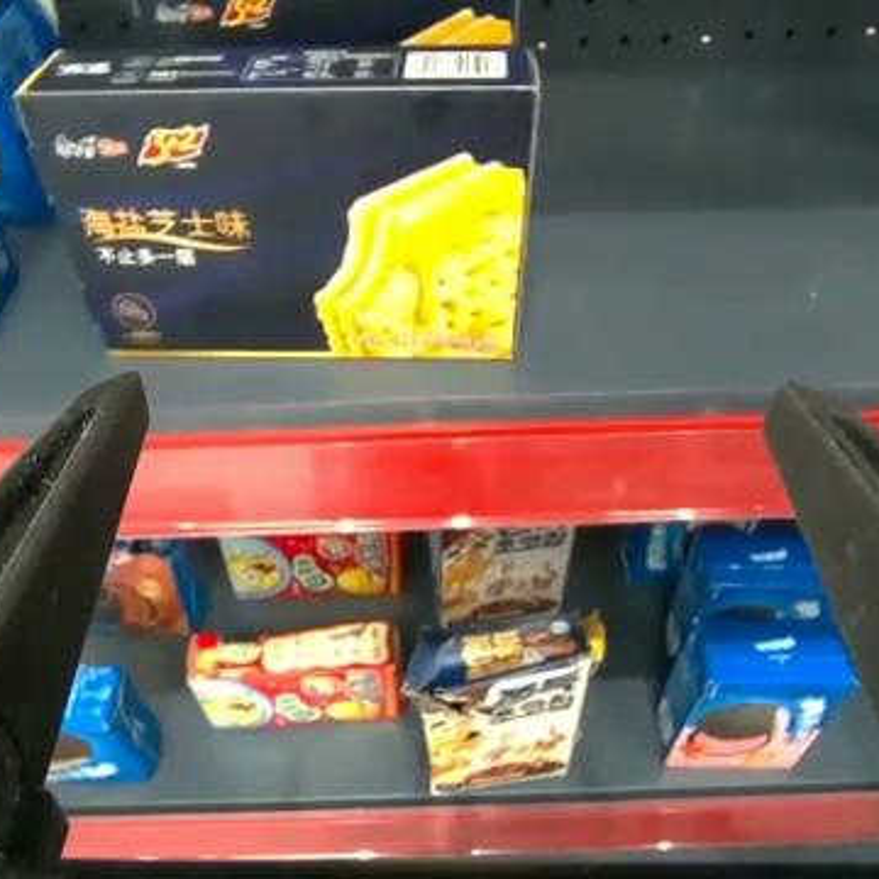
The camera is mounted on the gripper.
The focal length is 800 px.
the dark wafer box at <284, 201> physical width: 9.8 cm
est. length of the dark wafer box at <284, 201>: 14.6 cm
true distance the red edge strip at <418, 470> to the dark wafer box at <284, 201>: 9.6 cm
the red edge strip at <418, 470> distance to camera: 27.0 cm
